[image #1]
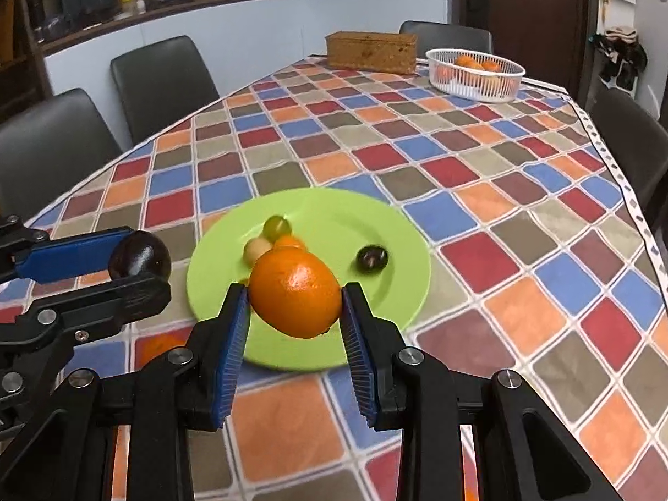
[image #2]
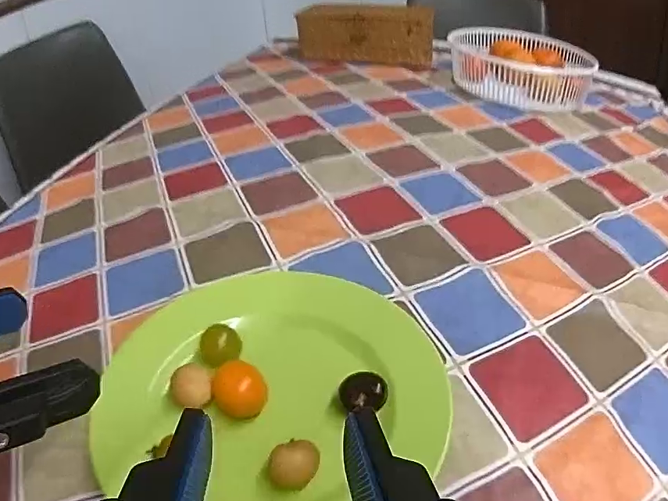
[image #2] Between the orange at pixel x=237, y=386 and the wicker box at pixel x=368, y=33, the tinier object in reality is the orange.
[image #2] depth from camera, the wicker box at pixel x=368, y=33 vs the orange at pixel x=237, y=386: farther
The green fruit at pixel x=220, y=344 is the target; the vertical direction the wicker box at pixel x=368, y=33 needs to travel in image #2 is down.
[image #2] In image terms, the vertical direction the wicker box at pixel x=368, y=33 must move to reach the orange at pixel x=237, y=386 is down.
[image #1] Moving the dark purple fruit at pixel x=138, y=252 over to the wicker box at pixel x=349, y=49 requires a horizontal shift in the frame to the right.
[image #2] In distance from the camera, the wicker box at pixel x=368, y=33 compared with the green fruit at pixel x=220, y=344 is farther.
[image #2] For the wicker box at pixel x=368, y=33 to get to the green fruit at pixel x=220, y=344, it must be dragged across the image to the left.
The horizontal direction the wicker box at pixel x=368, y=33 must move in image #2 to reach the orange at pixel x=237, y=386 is left.
